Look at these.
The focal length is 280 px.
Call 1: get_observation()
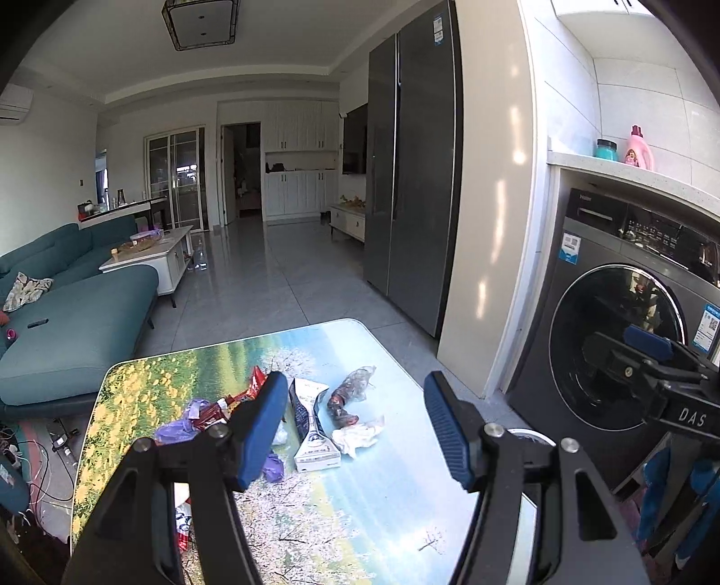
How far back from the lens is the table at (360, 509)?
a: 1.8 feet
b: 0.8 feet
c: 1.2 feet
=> b
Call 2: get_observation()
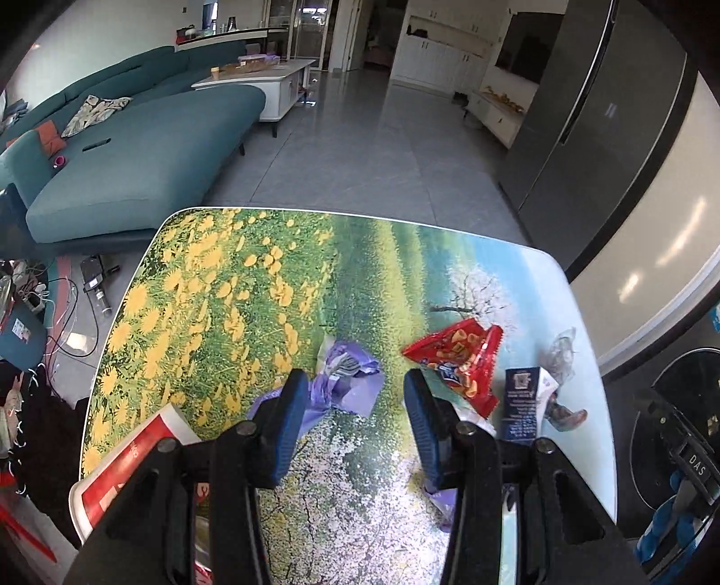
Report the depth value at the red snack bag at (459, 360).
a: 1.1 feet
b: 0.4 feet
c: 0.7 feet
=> c
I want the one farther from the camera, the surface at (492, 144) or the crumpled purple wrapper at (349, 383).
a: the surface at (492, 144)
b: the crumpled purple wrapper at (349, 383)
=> a
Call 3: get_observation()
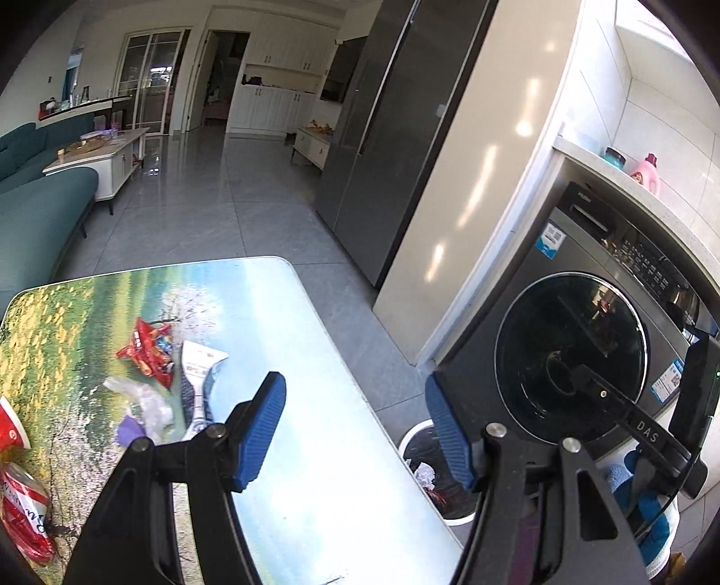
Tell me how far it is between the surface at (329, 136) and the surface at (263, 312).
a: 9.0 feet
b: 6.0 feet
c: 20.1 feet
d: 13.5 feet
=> a
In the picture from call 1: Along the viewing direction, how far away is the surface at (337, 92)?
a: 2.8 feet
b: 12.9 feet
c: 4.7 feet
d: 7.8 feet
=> b
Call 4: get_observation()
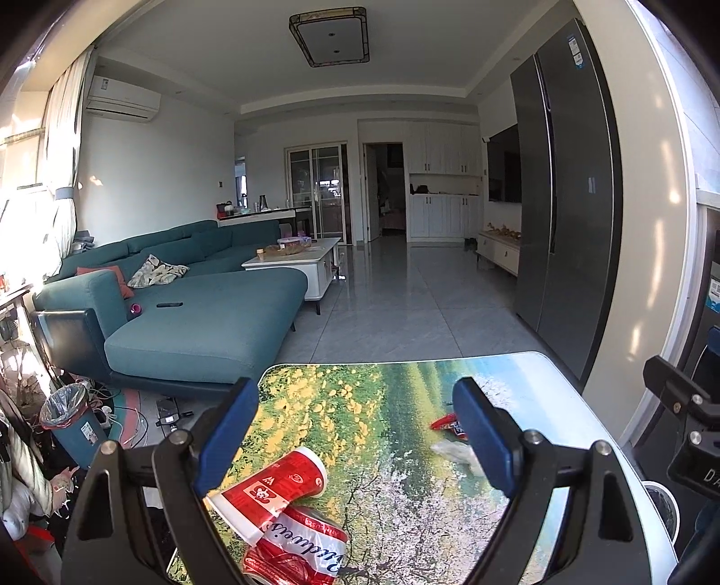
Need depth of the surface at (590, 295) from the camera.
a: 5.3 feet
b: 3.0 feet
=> b
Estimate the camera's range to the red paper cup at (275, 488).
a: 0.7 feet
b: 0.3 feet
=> a
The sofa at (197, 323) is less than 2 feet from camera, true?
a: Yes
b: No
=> b
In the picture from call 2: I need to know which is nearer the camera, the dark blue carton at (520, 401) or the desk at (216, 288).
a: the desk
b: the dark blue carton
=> b
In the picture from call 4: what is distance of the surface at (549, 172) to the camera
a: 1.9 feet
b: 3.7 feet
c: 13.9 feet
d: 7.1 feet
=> b
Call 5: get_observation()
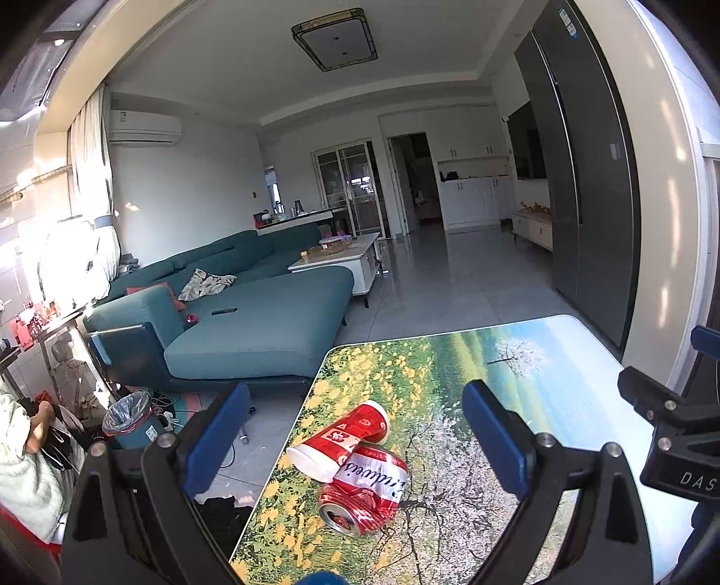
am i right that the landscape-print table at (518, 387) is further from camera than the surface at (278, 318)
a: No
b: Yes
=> a
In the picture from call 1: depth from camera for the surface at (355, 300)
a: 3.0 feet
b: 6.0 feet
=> b
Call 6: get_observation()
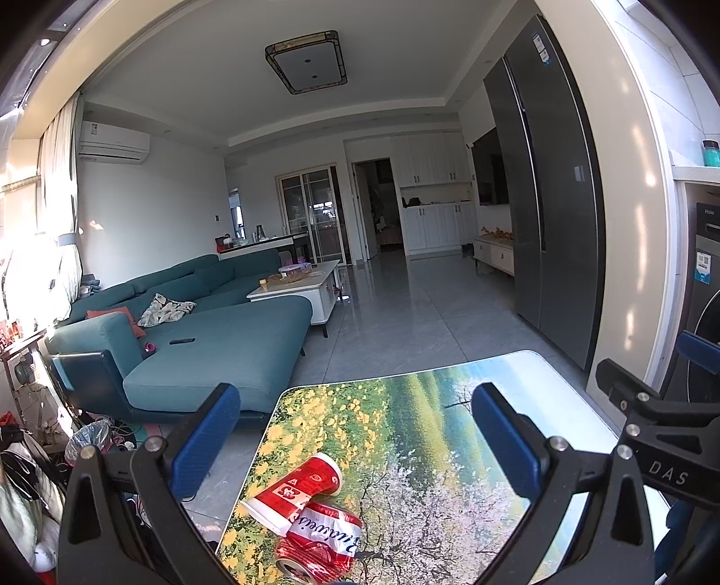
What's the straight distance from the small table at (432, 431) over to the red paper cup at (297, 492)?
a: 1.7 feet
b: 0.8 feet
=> b
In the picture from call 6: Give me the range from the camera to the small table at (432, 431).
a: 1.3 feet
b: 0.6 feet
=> a
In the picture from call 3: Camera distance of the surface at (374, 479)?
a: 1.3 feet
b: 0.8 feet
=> b
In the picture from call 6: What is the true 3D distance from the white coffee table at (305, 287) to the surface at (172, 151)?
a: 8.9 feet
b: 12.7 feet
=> a
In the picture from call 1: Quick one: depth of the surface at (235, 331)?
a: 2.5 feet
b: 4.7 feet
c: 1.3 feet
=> b
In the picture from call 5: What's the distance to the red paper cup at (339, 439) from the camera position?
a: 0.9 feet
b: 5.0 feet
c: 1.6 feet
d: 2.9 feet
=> a
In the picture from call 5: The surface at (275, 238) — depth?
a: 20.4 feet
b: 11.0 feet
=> b
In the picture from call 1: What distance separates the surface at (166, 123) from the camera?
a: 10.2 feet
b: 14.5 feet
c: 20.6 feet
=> a
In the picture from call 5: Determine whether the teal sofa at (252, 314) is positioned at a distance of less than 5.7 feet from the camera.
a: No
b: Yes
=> b
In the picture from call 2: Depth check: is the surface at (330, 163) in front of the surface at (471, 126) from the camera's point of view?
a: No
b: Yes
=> b
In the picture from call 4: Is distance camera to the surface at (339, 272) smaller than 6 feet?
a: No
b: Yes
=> a
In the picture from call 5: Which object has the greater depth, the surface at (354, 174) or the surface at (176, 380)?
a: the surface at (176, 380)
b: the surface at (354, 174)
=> b
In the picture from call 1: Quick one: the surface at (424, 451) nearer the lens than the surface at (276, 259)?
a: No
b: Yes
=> b
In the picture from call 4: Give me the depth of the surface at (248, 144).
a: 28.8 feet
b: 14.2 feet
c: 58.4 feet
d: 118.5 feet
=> b
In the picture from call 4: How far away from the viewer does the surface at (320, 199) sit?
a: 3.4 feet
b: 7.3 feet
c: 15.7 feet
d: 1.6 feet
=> c
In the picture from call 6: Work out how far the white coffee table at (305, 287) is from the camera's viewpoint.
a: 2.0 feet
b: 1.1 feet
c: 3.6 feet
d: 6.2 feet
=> d
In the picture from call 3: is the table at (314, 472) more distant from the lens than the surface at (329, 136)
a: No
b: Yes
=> a
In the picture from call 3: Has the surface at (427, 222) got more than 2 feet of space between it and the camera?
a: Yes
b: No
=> a
